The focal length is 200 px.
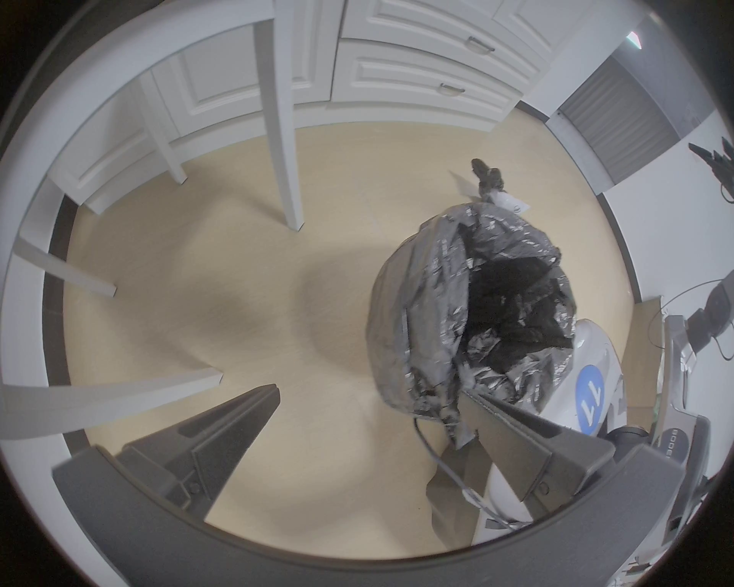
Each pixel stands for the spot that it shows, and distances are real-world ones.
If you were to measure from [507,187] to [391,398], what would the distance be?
84.1cm

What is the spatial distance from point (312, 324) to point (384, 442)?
0.883 ft

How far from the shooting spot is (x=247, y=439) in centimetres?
6.3

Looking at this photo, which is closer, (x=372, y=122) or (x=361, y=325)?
(x=361, y=325)

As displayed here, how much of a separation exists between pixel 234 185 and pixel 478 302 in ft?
1.897

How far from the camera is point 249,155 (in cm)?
40.9

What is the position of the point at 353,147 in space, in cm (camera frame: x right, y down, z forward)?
(-3.7, -41.2, 47.9)

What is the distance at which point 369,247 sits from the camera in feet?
1.360

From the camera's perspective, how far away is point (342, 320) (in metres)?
0.367

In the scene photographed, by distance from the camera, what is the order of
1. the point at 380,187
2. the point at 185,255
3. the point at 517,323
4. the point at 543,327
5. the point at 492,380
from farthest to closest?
the point at 380,187, the point at 185,255, the point at 517,323, the point at 543,327, the point at 492,380

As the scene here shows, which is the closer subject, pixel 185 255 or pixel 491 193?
pixel 185 255

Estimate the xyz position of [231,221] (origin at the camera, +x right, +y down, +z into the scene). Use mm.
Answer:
(-291, -157, 363)

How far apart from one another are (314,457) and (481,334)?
14.27 inches

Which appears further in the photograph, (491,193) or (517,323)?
(491,193)

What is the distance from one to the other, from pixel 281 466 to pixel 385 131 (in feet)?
2.973

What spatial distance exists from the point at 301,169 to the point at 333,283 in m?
0.310

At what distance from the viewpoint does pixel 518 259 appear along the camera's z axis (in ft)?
0.688

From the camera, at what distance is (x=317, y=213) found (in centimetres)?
40.8

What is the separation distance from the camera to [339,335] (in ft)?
1.181

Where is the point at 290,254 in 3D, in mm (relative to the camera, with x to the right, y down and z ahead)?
(-151, -79, 375)

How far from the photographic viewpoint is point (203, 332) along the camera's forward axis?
30.5cm

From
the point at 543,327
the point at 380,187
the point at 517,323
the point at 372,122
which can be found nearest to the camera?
the point at 543,327

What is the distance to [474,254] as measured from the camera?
0.728 ft
